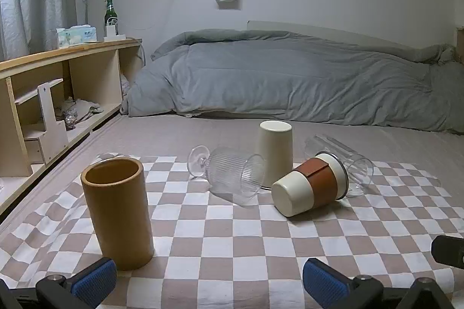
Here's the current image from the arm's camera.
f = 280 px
Operator: Which way should the wrist camera pan, right or left, to push the wooden cup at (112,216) out of the image soonest?
a) left b) right
Robot: b
Operator: Poking the wooden cup so it moves away from the image's vertical centre line: right or left side?
a) right b) left
Robot: a
